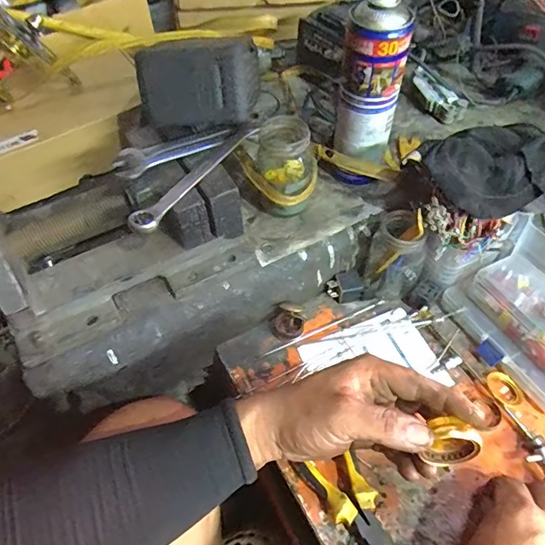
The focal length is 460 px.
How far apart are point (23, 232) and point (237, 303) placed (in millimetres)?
230

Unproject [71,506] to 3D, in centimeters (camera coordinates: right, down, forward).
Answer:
(-14.5, 16.9, 33.0)

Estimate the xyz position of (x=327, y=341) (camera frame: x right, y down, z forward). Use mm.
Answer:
(64, 81, 531)

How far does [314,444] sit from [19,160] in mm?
464

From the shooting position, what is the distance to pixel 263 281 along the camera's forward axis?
20.32 inches

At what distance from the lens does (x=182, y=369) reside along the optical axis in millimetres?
530

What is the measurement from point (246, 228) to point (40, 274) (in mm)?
226

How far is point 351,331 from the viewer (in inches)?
21.07

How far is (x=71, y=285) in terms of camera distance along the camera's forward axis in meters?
0.457

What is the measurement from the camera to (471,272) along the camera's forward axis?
1.789 feet

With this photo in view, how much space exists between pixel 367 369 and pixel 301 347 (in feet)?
0.585

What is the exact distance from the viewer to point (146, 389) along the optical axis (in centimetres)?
51.6

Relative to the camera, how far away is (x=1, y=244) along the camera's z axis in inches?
16.69

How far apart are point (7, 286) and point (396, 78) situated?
43.2cm

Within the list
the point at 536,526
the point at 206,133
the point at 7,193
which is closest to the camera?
the point at 536,526

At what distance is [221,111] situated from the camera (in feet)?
1.528

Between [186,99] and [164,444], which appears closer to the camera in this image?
[164,444]

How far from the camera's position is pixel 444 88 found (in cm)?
65.5

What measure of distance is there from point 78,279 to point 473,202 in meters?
0.410

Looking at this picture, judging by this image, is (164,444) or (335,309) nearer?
(164,444)

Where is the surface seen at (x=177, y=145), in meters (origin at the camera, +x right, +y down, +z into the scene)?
(-0.101, -0.136, 0.488)

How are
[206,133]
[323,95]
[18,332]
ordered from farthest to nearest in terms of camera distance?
[323,95] → [206,133] → [18,332]

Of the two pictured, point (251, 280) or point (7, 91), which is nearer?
point (251, 280)
